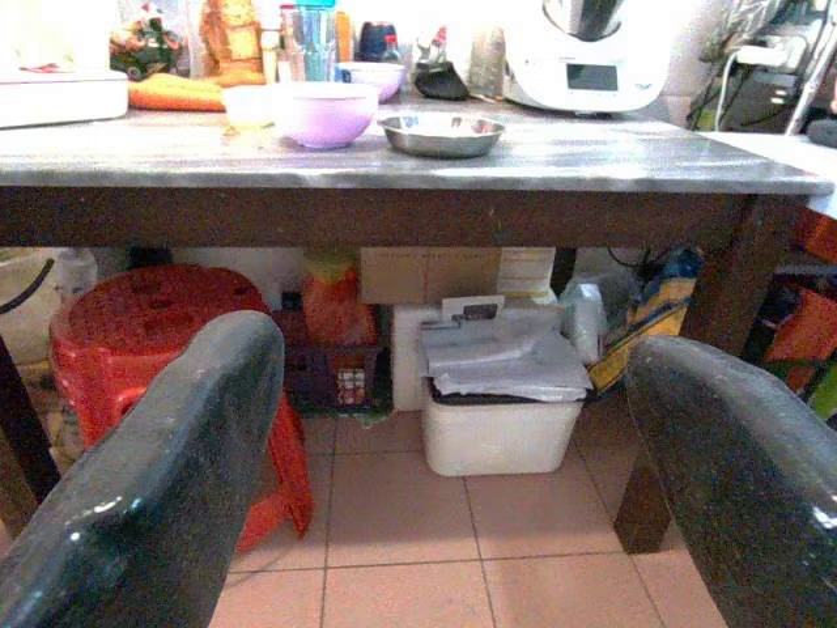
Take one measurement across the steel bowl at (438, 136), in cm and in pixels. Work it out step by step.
Physical size ≈ 12.6 cm
Edge pixels: (387, 136), (498, 136)
Size in the image = 498 - 387 = 111 px
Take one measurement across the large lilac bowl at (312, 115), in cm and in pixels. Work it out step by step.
Physical size ≈ 11.2 cm
Edge pixels: (273, 115), (373, 115)
Size in the image = 373 - 273 = 100 px
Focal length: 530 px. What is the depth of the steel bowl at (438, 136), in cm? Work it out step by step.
Depth = focal length × physical size / size in the image = 530 × 12.6 / 111 = 60.2 cm
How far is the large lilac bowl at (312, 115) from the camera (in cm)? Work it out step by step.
Depth = focal length × physical size / size in the image = 530 × 11.2 / 100 = 59.4 cm
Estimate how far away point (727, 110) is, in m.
1.064
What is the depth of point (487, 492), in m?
1.092
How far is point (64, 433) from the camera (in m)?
0.902
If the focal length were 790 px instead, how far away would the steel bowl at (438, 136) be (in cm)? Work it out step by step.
Depth = focal length × physical size / size in the image = 790 × 12.6 / 111 = 89.7 cm
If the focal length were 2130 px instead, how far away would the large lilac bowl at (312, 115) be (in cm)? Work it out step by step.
Depth = focal length × physical size / size in the image = 2130 × 11.2 / 100 = 238.6 cm
